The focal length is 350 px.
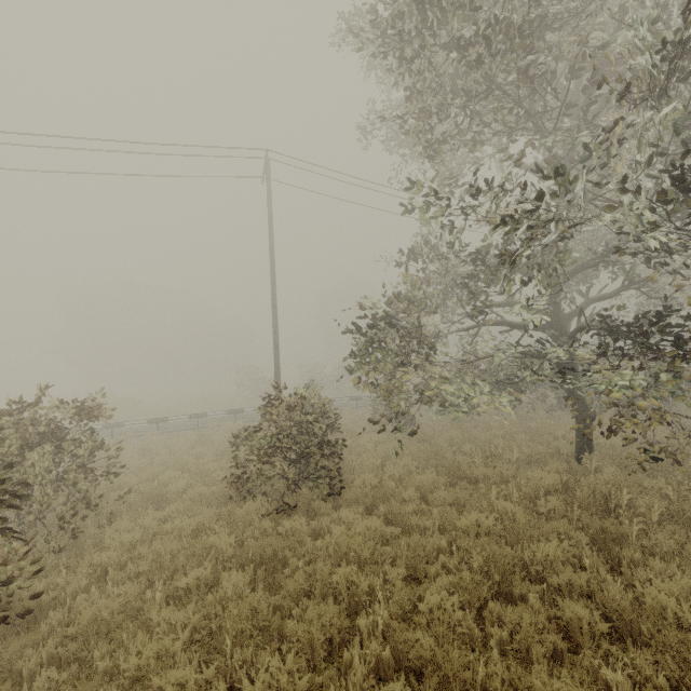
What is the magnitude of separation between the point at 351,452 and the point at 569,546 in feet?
22.5

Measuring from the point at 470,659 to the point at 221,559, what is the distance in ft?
13.2

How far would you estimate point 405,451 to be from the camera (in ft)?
36.0

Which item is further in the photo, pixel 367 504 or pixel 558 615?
pixel 367 504

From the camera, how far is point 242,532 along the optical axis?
6852 millimetres

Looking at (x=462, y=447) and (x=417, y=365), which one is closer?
(x=417, y=365)

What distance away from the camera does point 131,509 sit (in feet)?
29.2

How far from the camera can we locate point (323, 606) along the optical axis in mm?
4418

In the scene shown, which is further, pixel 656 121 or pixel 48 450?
pixel 48 450

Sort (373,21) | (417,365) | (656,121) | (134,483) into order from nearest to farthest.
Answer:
1. (656,121)
2. (373,21)
3. (417,365)
4. (134,483)

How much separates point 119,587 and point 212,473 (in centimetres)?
584

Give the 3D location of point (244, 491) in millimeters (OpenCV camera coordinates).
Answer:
(-2712, 3930, 9281)

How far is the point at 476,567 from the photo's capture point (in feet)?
16.6

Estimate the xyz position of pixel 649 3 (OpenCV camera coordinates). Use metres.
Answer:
(3.65, -4.10, 4.15)

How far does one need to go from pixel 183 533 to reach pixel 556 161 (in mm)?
10005

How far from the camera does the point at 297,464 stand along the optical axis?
8.46 m

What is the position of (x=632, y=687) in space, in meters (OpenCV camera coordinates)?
(2.69, 3.20, 3.24)

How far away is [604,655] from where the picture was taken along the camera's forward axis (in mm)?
3836

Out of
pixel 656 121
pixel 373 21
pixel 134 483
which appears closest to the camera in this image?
pixel 656 121
